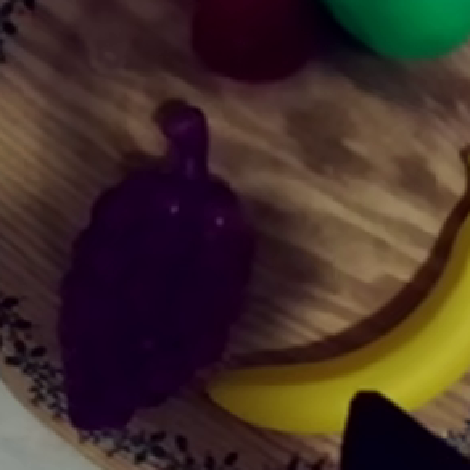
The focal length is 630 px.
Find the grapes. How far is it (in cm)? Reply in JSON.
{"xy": [152, 288], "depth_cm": 20.9}
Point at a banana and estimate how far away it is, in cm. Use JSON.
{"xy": [416, 329], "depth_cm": 22.1}
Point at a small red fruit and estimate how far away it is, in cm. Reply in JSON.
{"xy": [255, 24], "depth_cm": 19.4}
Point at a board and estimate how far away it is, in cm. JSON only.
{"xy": [338, 150], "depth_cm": 23.5}
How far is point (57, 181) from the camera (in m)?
0.248
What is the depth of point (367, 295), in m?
0.246
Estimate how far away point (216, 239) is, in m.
0.206
